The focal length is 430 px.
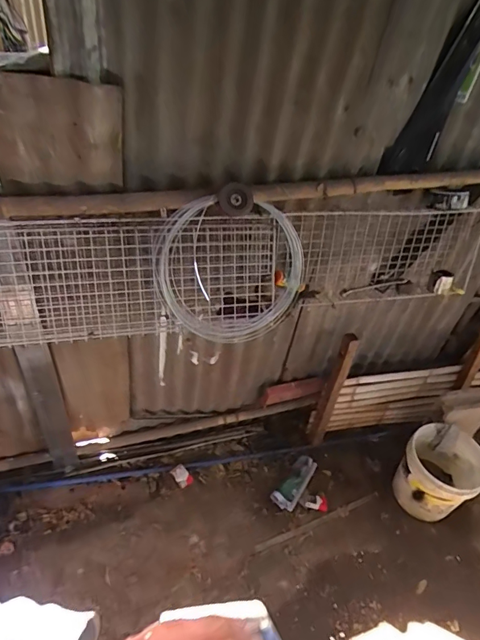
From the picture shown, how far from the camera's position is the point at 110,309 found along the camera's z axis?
120.3 centimetres

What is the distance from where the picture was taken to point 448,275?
149.3 cm

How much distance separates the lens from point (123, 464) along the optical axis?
1862mm

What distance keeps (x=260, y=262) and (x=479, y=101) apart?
791mm

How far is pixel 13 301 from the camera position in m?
1.178

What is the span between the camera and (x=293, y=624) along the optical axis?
1.488m

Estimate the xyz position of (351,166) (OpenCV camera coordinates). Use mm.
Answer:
(327, -450, 1262)

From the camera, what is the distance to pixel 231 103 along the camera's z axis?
1092mm

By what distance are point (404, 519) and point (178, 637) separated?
6.044 feet

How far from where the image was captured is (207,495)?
5.999ft

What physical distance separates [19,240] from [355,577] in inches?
64.84

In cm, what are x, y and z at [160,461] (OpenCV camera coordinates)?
(-35.9, 63.4, 193.5)

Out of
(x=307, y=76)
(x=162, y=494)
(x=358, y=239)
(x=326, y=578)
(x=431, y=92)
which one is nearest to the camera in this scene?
(x=307, y=76)

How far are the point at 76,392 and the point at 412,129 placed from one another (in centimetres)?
146.5

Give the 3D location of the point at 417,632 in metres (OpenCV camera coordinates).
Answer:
(0.637, 1.125, 1.550)

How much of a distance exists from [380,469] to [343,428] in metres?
0.247

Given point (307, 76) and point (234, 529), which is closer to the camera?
point (307, 76)

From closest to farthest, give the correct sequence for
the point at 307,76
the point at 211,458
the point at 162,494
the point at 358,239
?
the point at 307,76 < the point at 358,239 < the point at 162,494 < the point at 211,458

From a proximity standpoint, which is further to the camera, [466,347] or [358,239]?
[466,347]

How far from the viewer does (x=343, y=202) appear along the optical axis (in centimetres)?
130.2

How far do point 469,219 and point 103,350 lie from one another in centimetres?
137.2

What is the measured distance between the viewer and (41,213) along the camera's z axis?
1085 mm

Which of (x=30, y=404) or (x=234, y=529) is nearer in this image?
(x=30, y=404)
